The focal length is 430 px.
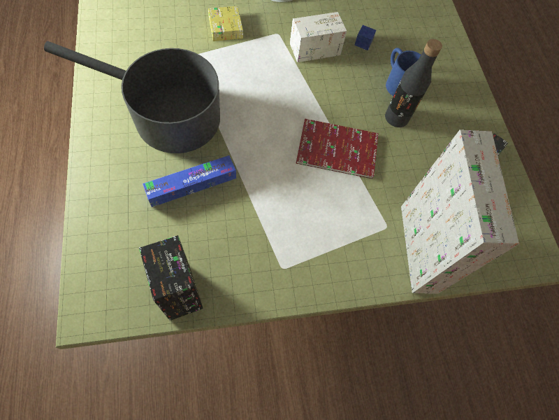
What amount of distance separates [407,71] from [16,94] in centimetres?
163.9

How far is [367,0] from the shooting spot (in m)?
1.22

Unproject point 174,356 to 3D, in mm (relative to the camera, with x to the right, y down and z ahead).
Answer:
(-345, 480, 1422)

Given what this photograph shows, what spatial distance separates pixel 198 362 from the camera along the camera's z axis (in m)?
1.42

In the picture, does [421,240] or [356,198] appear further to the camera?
[356,198]

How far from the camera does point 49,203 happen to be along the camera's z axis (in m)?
1.61

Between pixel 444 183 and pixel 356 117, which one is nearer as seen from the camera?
pixel 444 183

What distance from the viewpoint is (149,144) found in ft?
3.18

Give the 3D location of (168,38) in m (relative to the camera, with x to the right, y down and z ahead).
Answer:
(-0.285, -0.437, 1.110)

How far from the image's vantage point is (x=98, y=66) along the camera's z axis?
0.90 m

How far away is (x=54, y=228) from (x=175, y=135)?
927 mm

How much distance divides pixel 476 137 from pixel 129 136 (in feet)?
2.35

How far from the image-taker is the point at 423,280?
0.82 m

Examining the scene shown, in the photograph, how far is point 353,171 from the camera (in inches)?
38.31

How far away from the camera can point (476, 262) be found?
0.69 m

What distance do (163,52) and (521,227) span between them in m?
0.88

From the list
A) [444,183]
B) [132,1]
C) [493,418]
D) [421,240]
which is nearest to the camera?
[444,183]

